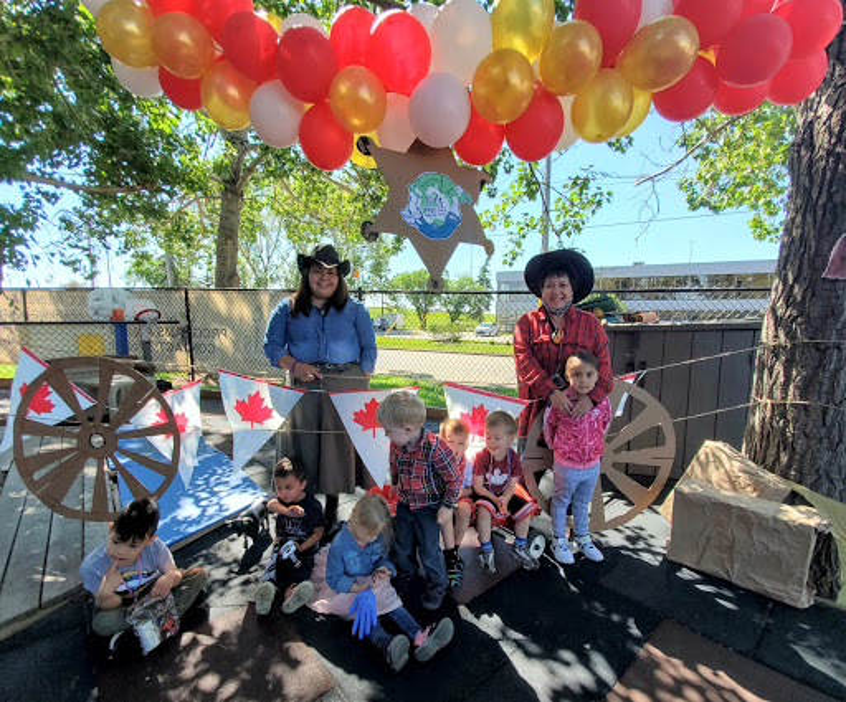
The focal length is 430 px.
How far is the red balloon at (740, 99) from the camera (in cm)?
274.6
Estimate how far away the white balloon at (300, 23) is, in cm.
267.6
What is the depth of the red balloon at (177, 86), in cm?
277.7
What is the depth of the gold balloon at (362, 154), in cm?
331.6
